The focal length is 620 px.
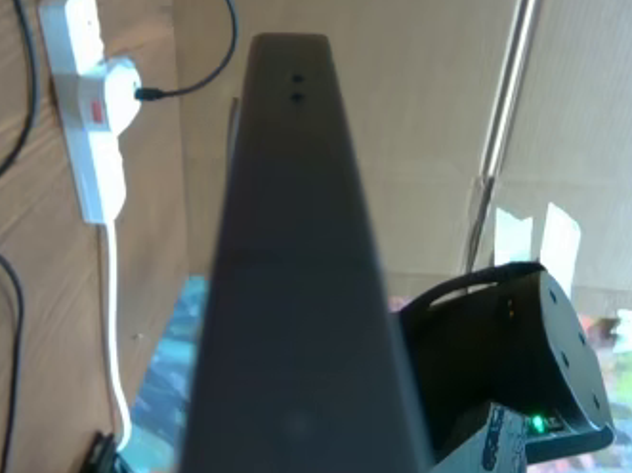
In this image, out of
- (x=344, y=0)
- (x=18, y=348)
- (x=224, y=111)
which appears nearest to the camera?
(x=18, y=348)

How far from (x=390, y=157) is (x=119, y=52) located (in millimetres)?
417

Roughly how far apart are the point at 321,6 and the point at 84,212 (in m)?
0.422

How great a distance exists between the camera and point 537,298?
21.4 centimetres

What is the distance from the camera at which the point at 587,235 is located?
948 millimetres

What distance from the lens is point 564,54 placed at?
2.692 ft

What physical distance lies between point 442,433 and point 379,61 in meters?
0.680

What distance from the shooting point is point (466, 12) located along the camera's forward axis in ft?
2.620

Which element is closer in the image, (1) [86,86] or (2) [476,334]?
(2) [476,334]

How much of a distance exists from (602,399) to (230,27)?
2.295 feet

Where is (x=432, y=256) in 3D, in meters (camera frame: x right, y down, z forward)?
(0.174, 0.031, 0.977)

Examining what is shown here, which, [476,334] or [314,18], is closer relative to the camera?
[476,334]

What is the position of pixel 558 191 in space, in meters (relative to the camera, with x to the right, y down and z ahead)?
(0.333, -0.061, 0.914)

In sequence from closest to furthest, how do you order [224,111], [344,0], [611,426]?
[611,426] → [344,0] → [224,111]

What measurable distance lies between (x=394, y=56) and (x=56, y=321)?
0.544 metres

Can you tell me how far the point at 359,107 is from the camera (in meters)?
0.862

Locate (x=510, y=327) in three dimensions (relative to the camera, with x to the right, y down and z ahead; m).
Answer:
(0.064, 0.030, 0.214)

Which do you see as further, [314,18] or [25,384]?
[314,18]

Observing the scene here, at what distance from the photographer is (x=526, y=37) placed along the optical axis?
813mm

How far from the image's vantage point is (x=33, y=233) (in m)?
0.467

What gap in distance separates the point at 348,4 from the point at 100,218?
43.3 cm

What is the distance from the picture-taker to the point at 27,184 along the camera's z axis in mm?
451

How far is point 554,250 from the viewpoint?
0.963 meters
